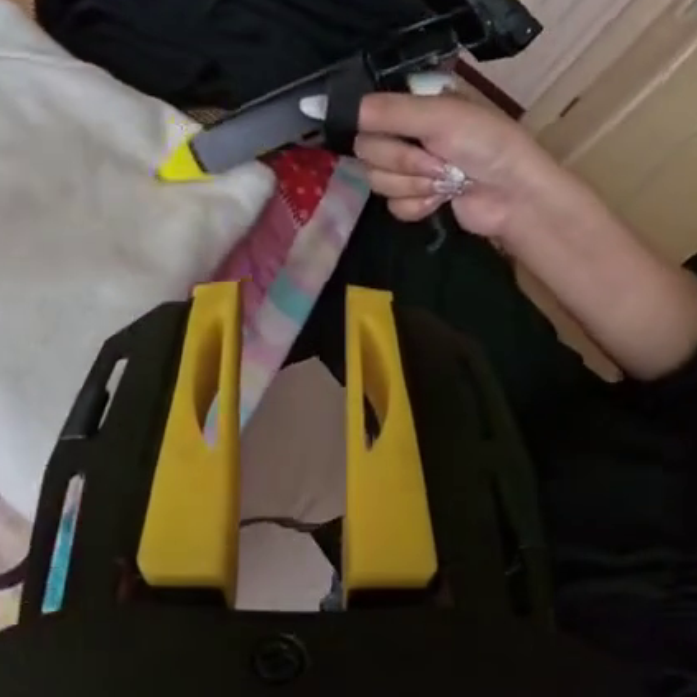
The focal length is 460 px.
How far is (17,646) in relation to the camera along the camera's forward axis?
4.4 centimetres

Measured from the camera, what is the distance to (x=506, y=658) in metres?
0.05

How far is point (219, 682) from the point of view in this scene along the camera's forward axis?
46mm

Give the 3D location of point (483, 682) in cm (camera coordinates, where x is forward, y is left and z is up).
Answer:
(4.9, -1.8, -4.2)

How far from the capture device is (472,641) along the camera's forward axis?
0.173 ft

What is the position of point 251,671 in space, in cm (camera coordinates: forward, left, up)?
(4.8, 1.1, -3.9)

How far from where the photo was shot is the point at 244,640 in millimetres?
51

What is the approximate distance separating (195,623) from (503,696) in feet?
0.13

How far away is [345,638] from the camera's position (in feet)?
0.17

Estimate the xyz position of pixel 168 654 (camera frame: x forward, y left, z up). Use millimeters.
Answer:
(48, 21, -38)

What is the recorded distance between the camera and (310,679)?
0.05 m

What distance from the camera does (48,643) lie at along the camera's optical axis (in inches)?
1.78

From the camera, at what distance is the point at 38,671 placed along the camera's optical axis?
42mm
